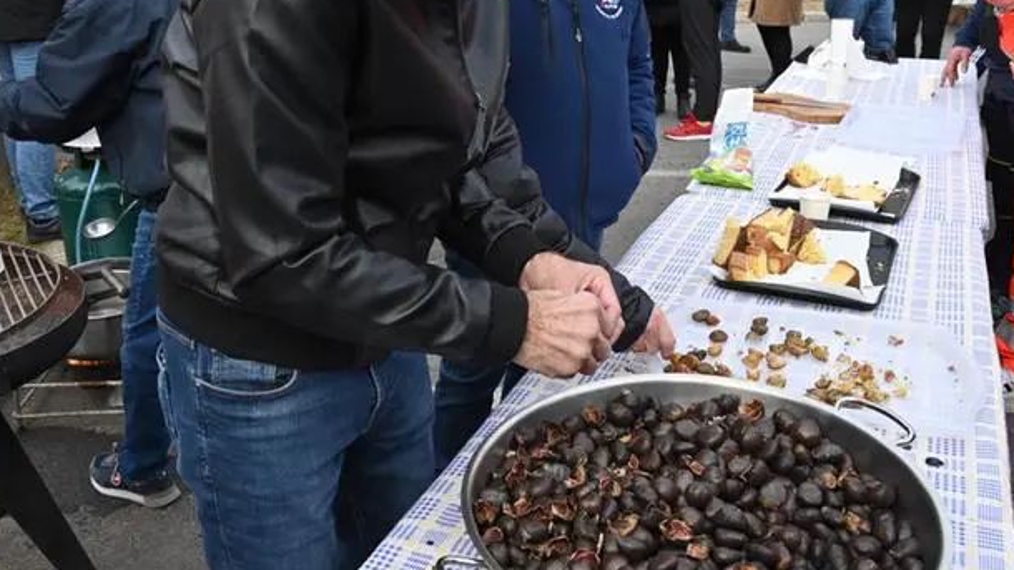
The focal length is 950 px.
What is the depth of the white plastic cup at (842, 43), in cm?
444.5
